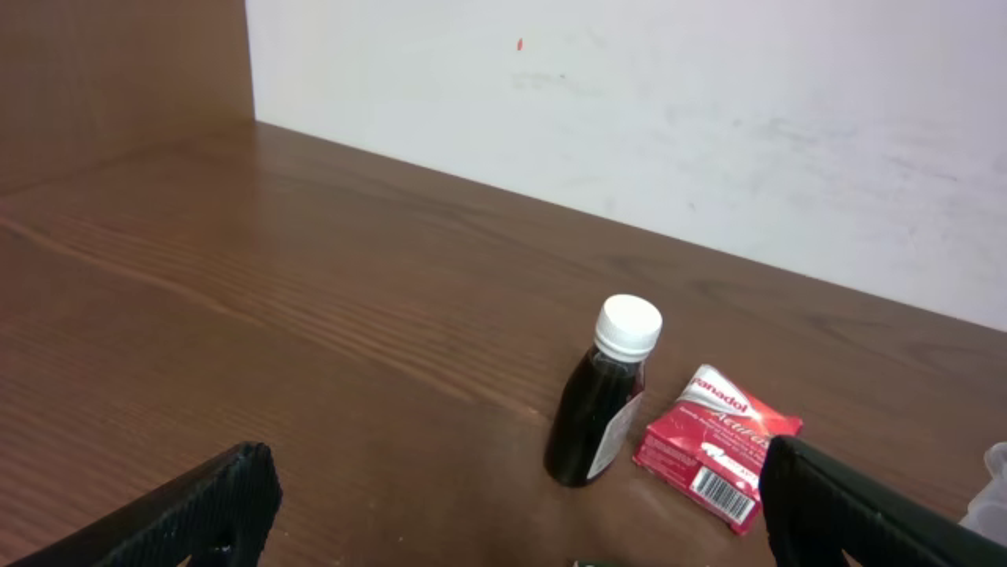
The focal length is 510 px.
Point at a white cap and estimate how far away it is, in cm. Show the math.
Location: (627, 329)
Edges: (617, 359), (638, 298)
Size in pixels = √((638 - 617)² + (359 - 298)²) = 65 px
Actual size ≈ 3.2 cm
Distance = focal length · actual size / size in pixels = 510 · 3.2 / 65 = 25.1 cm
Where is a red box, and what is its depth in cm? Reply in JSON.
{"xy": [704, 446], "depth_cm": 28.6}
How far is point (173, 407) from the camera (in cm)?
29.3
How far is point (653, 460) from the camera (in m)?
0.301
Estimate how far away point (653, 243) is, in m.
0.580
